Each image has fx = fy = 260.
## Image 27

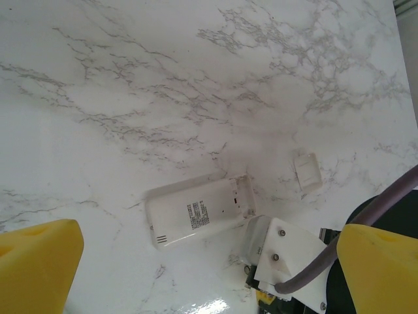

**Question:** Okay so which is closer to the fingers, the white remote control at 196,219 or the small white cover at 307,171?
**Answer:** The white remote control.

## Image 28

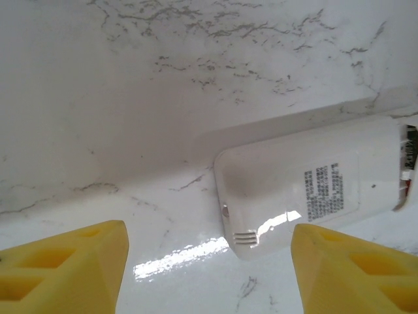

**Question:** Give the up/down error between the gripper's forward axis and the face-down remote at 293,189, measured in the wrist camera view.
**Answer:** Up 0.2 centimeters.

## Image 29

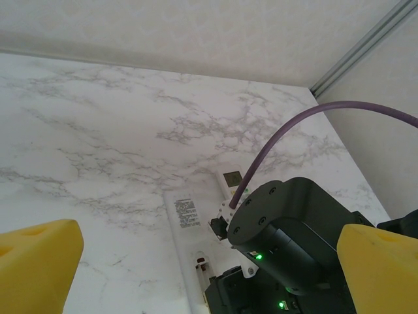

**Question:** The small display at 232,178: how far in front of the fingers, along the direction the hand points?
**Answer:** 31.1 centimeters.

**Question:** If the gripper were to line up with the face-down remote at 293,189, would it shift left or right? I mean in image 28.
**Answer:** Right.

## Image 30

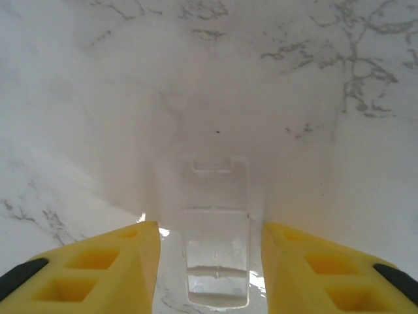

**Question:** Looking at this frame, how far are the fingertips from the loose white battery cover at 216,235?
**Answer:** 0.2 centimeters.

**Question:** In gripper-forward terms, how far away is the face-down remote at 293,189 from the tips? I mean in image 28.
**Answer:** 2.6 centimeters.

